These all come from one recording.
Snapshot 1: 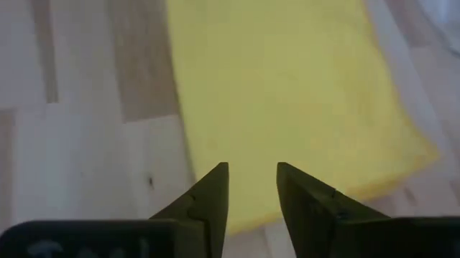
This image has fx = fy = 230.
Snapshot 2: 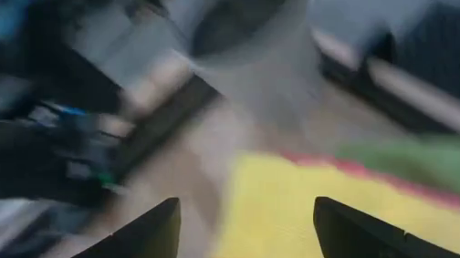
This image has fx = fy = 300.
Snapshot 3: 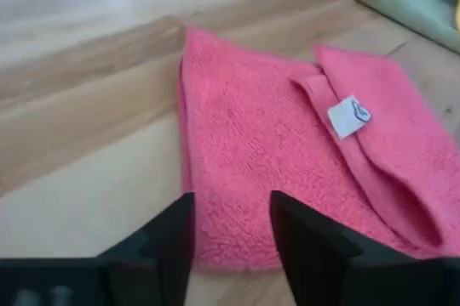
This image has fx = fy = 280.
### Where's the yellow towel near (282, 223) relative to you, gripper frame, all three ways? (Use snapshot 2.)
3 cm right, 5 cm down and 6 cm forward

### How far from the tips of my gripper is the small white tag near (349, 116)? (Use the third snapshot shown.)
~12 cm

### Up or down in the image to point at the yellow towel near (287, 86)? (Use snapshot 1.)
Up

